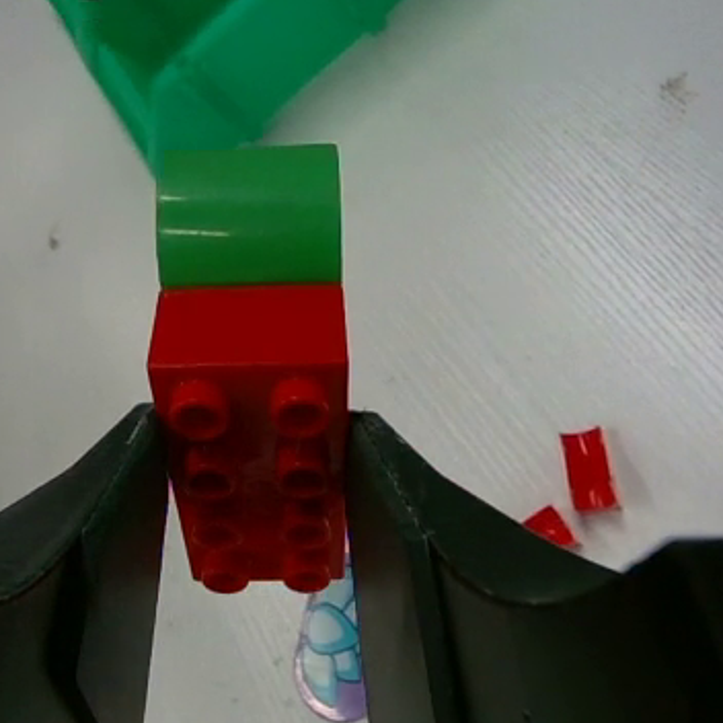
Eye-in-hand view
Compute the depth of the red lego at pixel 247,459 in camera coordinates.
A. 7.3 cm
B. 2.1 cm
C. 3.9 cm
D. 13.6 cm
D.

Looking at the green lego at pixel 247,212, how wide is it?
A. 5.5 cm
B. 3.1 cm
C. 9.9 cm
B.

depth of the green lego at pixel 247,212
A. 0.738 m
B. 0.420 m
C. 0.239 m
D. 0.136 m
D.

